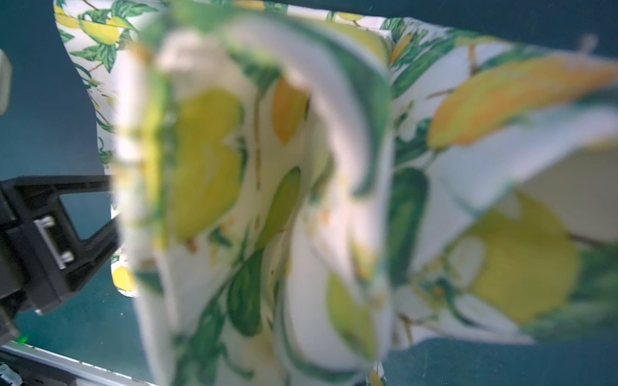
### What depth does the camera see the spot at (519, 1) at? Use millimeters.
Around 136 mm.

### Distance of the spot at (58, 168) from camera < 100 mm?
no

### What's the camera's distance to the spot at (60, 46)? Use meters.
The depth is 0.177 m.

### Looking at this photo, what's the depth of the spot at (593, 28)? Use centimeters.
It's 13.6 cm away.

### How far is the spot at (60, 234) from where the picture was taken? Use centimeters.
Its depth is about 12.5 cm.

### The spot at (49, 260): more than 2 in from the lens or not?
yes

